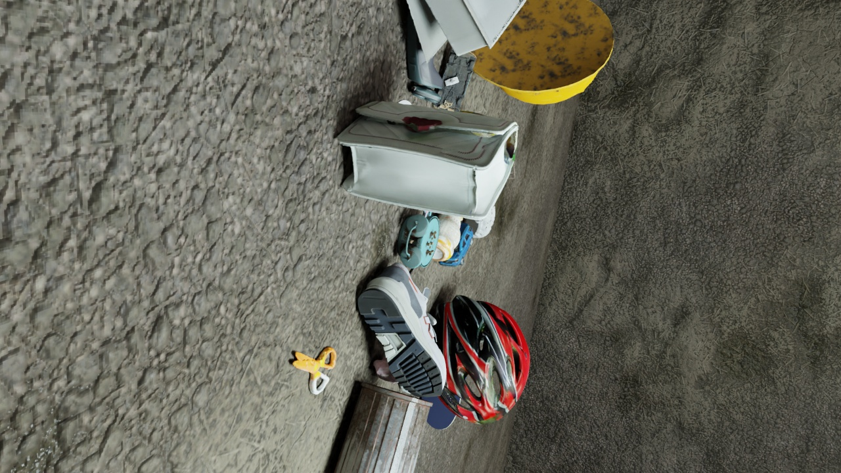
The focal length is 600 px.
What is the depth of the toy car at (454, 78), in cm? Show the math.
Opposite edges: (449, 46), (435, 106)
True size parallel to the image plane ~ 10.3 cm
Apparent size = sqrt((449 - 435)**2 + (106 - 46)**2) = 62 px
Distance from the camera = focal length * true size / apparent size = 600 * 10.3 / 62 = 99.7 cm
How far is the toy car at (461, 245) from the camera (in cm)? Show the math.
Opposite edges: (469, 225), (446, 266)
True size parallel to the image plane ~ 9.8 cm
Apparent size = sqrt((469 - 446)**2 + (266 - 225)**2) = 47 px
Distance from the camera = focal length * true size / apparent size = 600 * 9.8 / 47 = 125.1 cm
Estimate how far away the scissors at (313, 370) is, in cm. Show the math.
Opposite edges: (323, 348), (323, 391)
True size parallel to the image plane ~ 5.6 cm
Apparent size = 391 - 348 = 43 px
Distance from the camera = focal length * true size / apparent size = 600 * 5.6 / 43 = 78.1 cm
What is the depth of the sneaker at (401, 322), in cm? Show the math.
Opposite edges: (379, 273), (441, 394)
True size parallel to the image plane ~ 21.9 cm
Apparent size = sqrt((441 - 379)**2 + (394 - 273)**2) = 136 px
Distance from the camera = focal length * true size / apparent size = 600 * 21.9 / 136 = 96.6 cm
